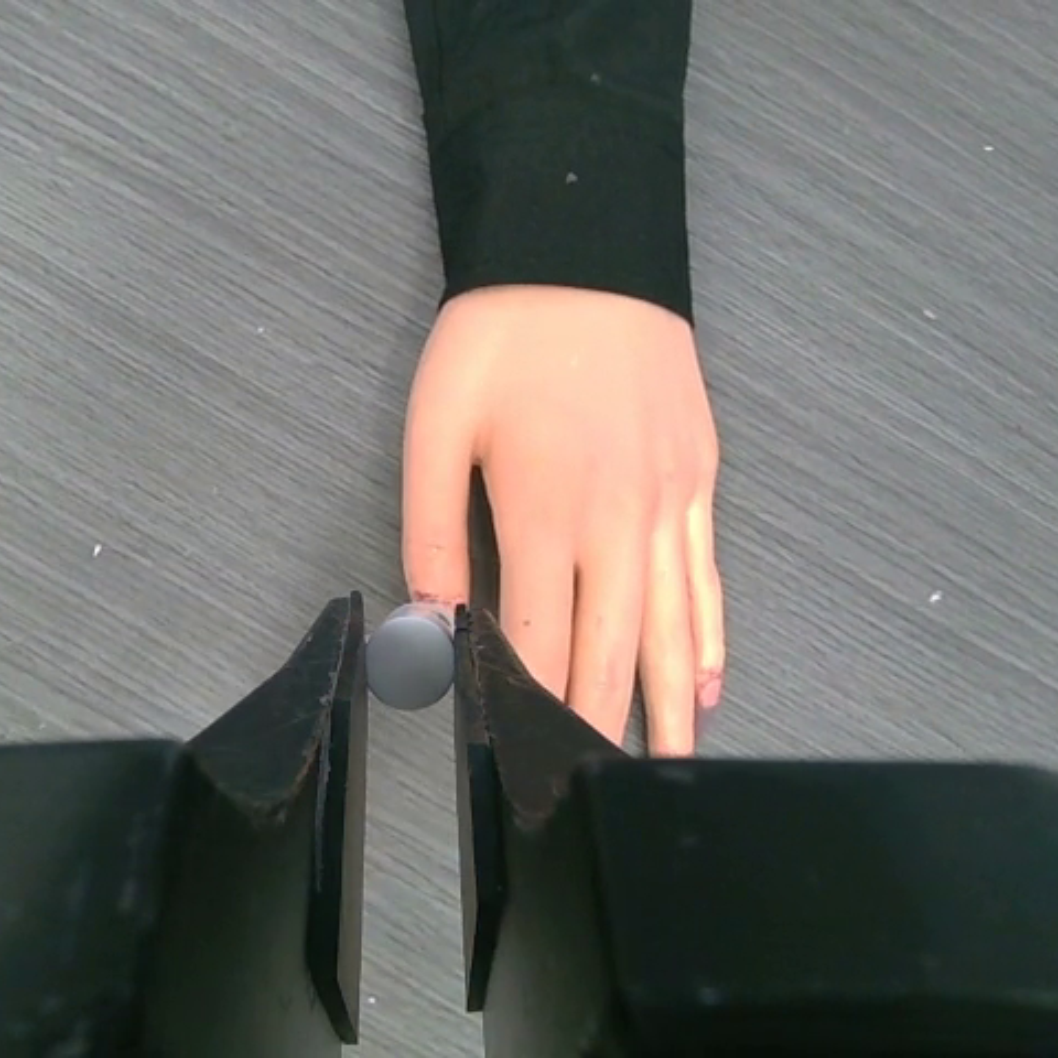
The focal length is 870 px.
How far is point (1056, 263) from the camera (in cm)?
28.1
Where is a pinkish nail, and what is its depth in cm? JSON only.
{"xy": [708, 693], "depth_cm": 23.8}
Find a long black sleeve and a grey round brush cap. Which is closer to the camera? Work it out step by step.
Long black sleeve: pixel (563, 142), depth ≈ 21.4 cm
Grey round brush cap: pixel (411, 657), depth ≈ 13.9 cm
Comparison: 13.9 < 21.4
Closer to the camera: grey round brush cap
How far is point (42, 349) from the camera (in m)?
0.243
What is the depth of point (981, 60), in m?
0.287
